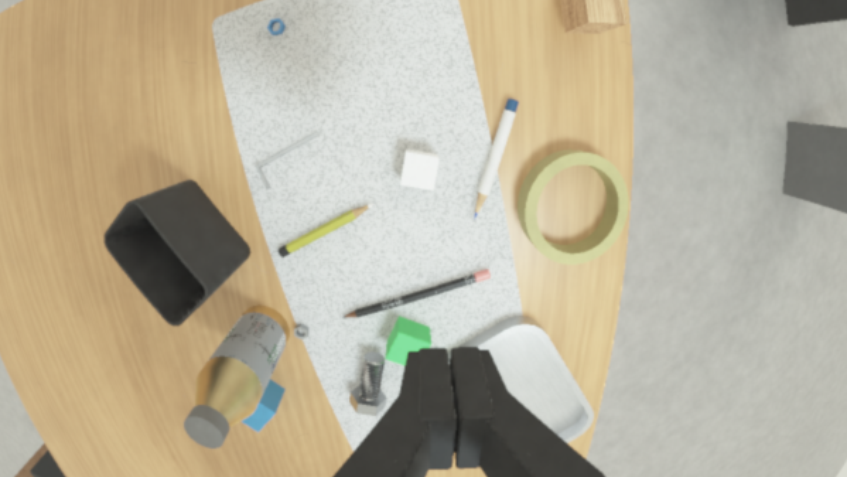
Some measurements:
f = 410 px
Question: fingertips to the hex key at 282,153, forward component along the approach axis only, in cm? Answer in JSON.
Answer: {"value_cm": 22.5}

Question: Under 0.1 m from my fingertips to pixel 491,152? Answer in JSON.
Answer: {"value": false}

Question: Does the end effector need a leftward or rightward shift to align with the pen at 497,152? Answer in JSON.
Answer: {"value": "right"}

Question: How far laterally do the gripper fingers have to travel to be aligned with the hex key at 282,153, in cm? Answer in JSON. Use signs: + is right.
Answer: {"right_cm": -11.8}

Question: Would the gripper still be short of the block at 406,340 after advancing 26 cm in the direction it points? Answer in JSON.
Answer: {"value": false}

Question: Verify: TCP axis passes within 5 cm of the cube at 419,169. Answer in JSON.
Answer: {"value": true}

